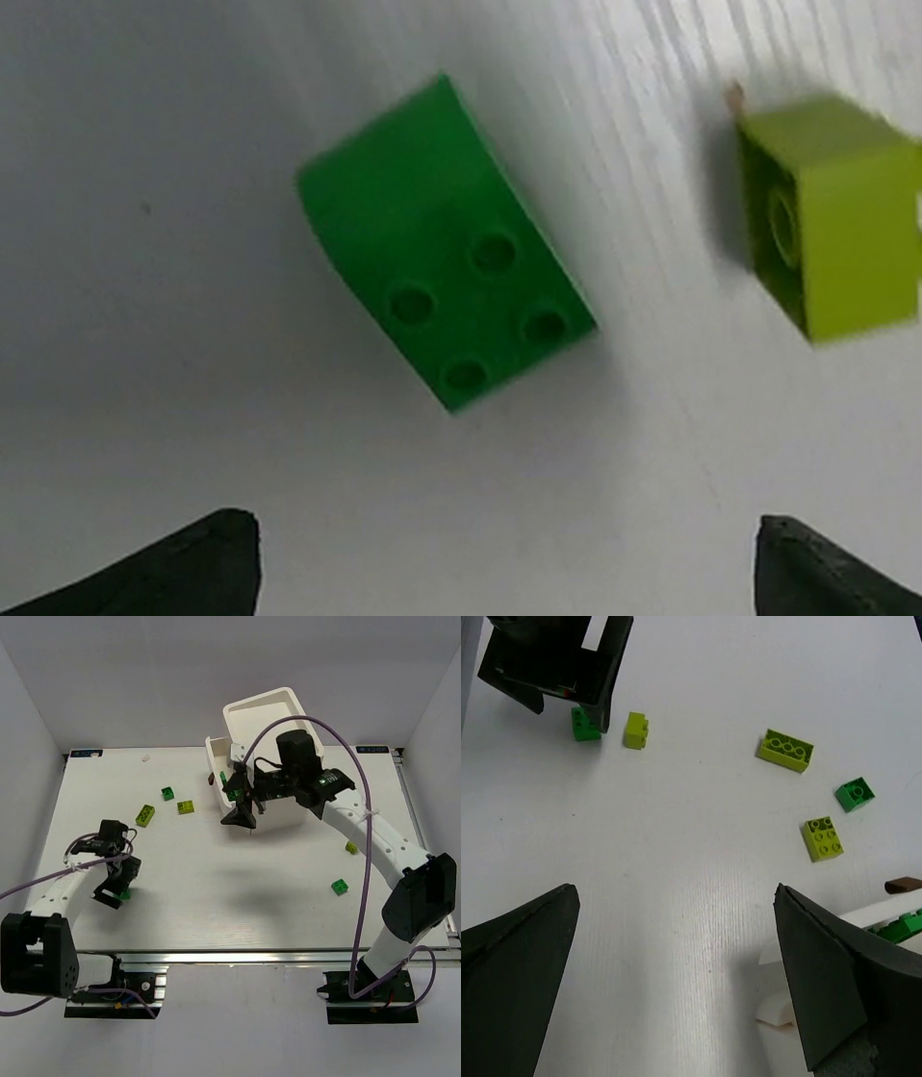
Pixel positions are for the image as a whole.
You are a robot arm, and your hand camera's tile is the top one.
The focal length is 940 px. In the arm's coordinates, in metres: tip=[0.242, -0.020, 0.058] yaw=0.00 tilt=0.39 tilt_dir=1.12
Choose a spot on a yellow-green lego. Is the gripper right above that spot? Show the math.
Yellow-green lego: at (837, 219)
Where the gripper would land: (469, 393)
Offset right in the image ≈ 0.056 m
Offset up in the image ≈ 0.044 m
Image right, in the arm's axes = (cos(yaw), sin(yaw)) = (cos(0.00), sin(0.00)) = (1.000, 0.000)
Image up, in the arm's axes = (-sin(yaw), cos(yaw)) = (0.000, 1.000)
Move = offset right · image right + offset up · image up = 0.056 · (1.000, 0.000) + 0.044 · (0.000, 1.000) = (0.056, 0.044) m
Goal = tip + move = (0.242, -0.020) + (0.056, 0.044) = (0.298, 0.024) m
Distance to move = √(0.056² + 0.044²) = 0.071 m
Lined up (within 0.02 m)? 0.071 ≥ 0.02, so no
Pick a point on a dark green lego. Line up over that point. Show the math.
Dark green lego: at (449, 243)
Where the gripper would land: (469, 393)
Offset right in the image ≈ -0.004 m
Offset up in the image ≈ 0.039 m
Image right, in the arm's axes = (cos(yaw), sin(yaw)) = (cos(0.00), sin(0.00)) = (1.000, 0.000)
Image up, in the arm's axes = (-sin(yaw), cos(yaw)) = (0.000, 1.000)
Move = offset right · image right + offset up · image up = -0.004 · (1.000, 0.000) + 0.039 · (0.000, 1.000) = (-0.004, 0.039) m
Goal = tip + move = (0.242, -0.020) + (-0.004, 0.039) = (0.238, 0.019) m
Distance to move = √((-0.004)² + 0.039²) = 0.039 m
Lined up before moving (within 0.02 m)? 0.039 ≥ 0.02, so no
